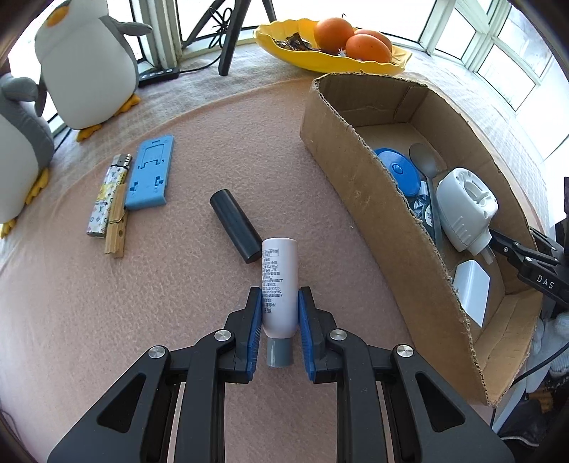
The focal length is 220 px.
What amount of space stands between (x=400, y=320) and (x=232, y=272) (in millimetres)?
123

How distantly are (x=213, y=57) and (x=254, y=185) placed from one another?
27.5 cm

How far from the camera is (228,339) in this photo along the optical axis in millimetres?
77

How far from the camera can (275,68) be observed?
24.3 centimetres

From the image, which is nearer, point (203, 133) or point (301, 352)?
point (301, 352)

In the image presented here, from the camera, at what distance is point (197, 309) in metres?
0.13

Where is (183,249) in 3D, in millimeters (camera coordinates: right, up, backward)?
(-67, -8, -141)

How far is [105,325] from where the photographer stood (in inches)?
4.50

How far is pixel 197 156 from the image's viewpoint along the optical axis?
17.1cm

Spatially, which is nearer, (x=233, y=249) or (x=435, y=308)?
(x=435, y=308)

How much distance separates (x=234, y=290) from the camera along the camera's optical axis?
13.5cm

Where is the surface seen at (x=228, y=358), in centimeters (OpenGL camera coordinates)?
(-1.9, -4.5, -7.2)

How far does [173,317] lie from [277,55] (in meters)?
0.29

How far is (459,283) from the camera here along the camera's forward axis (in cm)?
12.5

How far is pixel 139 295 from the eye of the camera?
12.6 centimetres

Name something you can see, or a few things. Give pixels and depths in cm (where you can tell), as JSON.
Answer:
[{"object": "blue phone stand", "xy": [150, 174], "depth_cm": 15.4}, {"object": "black cylinder", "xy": [235, 225], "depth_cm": 13.7}, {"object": "cardboard box", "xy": [370, 221], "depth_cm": 13.1}, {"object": "wooden clothespin", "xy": [116, 222], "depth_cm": 13.2}, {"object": "blue lid", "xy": [398, 171], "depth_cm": 15.3}, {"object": "tripod leg", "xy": [231, 39]}]

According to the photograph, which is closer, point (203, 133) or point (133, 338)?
point (133, 338)

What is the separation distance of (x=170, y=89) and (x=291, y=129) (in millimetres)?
184
